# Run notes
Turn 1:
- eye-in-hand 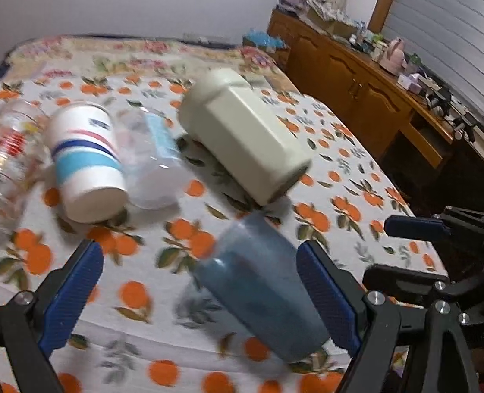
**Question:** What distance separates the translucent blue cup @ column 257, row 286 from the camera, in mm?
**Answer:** 156

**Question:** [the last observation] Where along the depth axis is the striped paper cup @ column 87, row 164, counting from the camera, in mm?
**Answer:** 168

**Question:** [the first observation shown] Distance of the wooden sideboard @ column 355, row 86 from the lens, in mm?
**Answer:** 1444

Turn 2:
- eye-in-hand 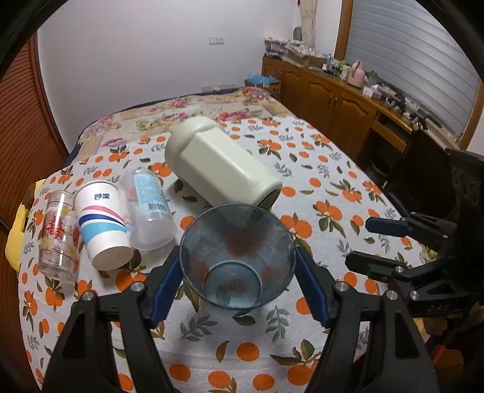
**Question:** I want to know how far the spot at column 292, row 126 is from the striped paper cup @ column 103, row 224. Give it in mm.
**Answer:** 426

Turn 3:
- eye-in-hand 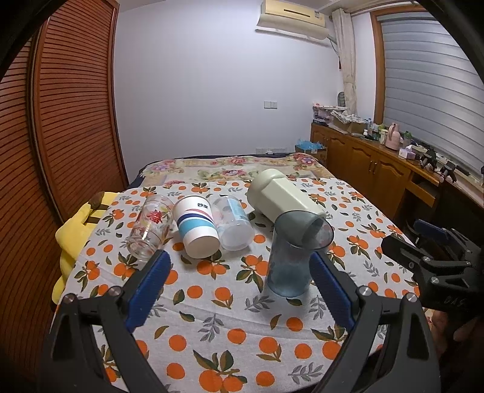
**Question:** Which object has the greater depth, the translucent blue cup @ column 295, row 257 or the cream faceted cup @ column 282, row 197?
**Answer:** cream faceted cup

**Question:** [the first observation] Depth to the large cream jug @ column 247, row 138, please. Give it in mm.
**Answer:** 237

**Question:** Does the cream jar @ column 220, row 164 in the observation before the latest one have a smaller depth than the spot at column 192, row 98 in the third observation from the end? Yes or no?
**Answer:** Yes.

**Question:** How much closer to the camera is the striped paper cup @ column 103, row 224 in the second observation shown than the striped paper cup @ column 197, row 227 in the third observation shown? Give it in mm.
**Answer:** 109

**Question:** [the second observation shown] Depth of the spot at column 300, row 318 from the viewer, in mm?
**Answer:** 157

